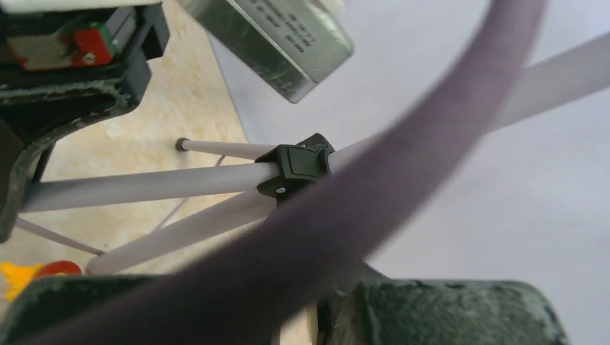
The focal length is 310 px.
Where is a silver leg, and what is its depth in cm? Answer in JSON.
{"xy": [231, 217], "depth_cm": 19.5}
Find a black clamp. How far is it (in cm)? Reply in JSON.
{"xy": [301, 158], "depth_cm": 15.0}
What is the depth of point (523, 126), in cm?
43.9
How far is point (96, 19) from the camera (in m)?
0.071
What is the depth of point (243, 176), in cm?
15.6
